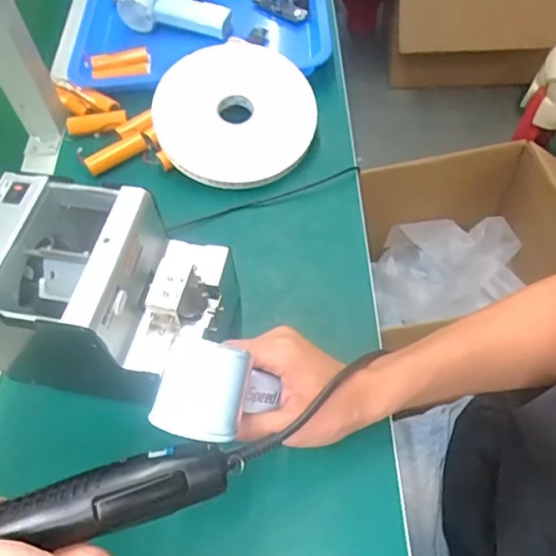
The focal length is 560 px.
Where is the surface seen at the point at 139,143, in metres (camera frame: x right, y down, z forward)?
(-0.160, -0.155, 0.642)

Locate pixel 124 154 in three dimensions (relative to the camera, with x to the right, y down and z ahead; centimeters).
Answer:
(-17.7, -14.3, 64.4)

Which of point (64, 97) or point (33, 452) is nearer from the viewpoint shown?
point (33, 452)

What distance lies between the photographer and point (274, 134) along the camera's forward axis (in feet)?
2.047

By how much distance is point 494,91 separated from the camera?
5.908ft

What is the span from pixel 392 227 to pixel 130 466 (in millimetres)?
1046

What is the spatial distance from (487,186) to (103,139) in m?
0.821

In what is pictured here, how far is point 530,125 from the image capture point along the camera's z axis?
119.1 centimetres

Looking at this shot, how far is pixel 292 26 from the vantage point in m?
0.755

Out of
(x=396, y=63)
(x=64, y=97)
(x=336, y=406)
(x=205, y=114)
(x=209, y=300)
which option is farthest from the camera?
(x=396, y=63)

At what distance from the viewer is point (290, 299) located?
0.534 metres

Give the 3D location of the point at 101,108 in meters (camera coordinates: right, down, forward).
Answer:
(-0.214, -0.205, 0.675)

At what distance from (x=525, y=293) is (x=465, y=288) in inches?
32.32

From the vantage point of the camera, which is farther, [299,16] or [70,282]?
[299,16]

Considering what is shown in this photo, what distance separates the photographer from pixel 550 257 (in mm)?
1235

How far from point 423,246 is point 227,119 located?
2.449ft

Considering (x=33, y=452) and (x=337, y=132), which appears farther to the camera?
(x=337, y=132)

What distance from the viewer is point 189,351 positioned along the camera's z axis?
13.65 inches

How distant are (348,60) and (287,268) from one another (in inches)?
54.40

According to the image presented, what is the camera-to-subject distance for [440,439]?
61.7cm

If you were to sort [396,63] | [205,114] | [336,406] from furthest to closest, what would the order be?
1. [396,63]
2. [205,114]
3. [336,406]

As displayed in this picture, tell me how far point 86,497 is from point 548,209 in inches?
44.80

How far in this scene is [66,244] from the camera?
1.535 ft
